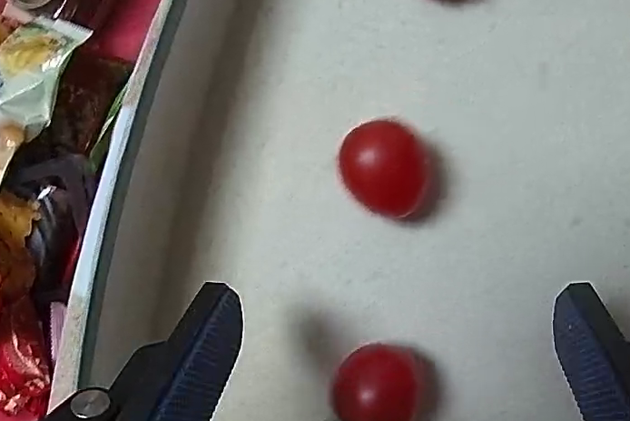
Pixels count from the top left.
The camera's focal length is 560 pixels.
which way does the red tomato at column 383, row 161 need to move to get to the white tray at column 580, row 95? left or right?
Right
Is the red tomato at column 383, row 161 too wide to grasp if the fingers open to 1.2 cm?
Yes
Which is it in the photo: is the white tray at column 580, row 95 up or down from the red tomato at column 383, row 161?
Up
